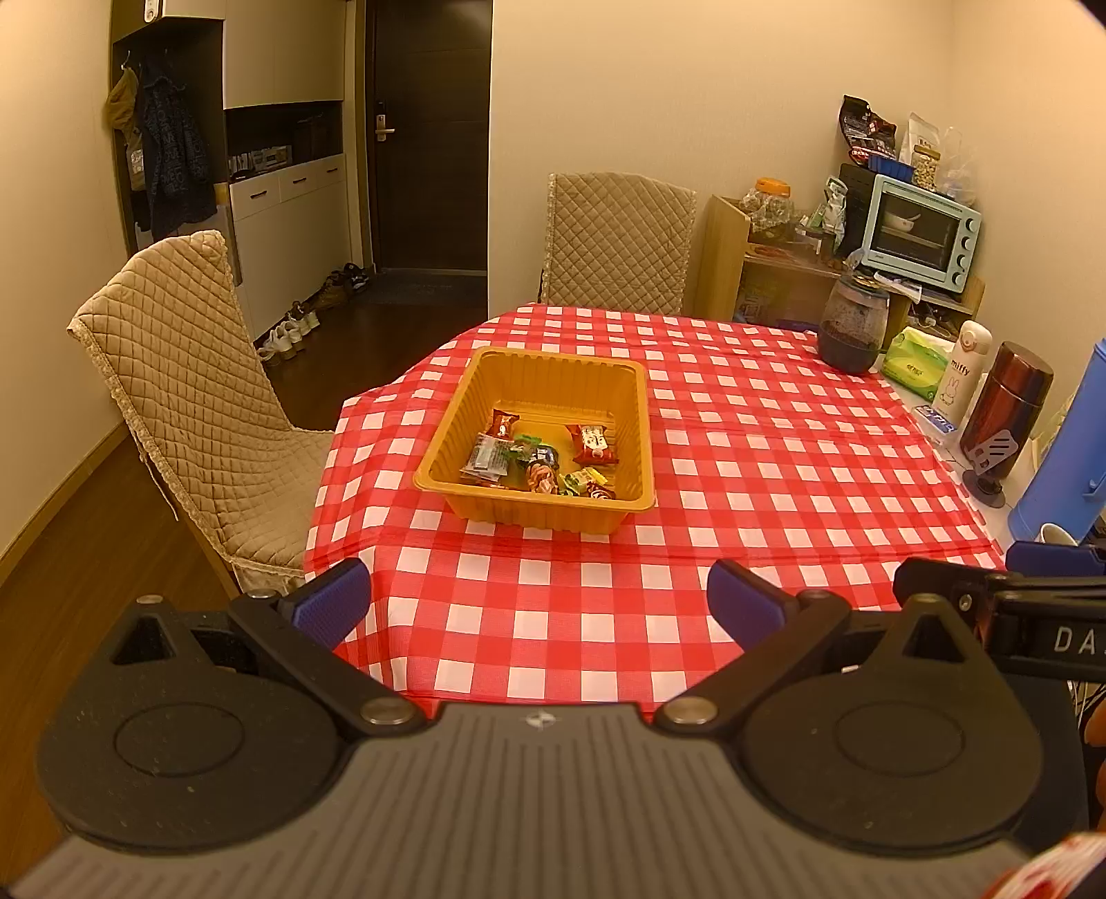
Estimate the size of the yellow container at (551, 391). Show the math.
Real size: about 21.6 cm
Edges: (437, 429), (650, 451)
Size in pixels = sqrt((650 - 437)^2 + (451 - 429)^2) = 214 px
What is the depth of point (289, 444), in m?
1.133
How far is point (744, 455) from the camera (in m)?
0.612
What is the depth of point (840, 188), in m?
1.306
